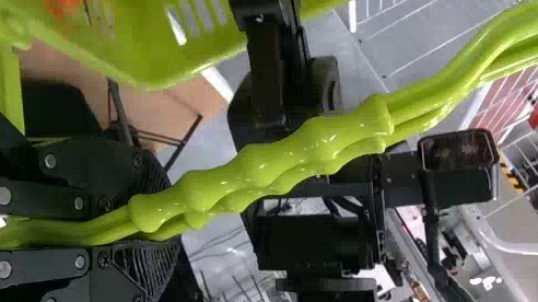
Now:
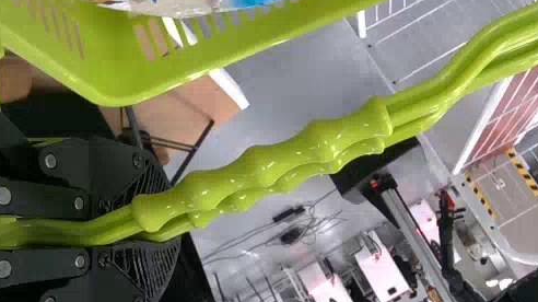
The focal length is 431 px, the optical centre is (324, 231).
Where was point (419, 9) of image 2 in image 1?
[409, 5]
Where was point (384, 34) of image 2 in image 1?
[375, 29]
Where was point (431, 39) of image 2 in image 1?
[420, 35]
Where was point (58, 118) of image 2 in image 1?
[45, 111]
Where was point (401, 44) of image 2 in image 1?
[392, 39]
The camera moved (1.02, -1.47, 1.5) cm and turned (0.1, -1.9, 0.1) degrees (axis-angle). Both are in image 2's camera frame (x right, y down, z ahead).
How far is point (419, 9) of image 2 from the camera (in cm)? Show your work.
In image 1: (409, 5)
Lens distortion: small
Without the rotation = (409, 5) rotated by (-0.1, 1.9, -0.1) degrees = (423, 4)
Shift in y = 4 − 9 = -5 px, too small to triangulate
Depth ≈ 67.8 cm
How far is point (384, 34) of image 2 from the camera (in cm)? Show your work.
In image 1: (375, 29)
Lens distortion: small
Without the rotation = (375, 29) rotated by (-0.1, 1.9, -0.1) degrees = (389, 29)
Shift in x = 389 − 384 = 5 px, too small to triangulate
Depth ≈ 68.1 cm
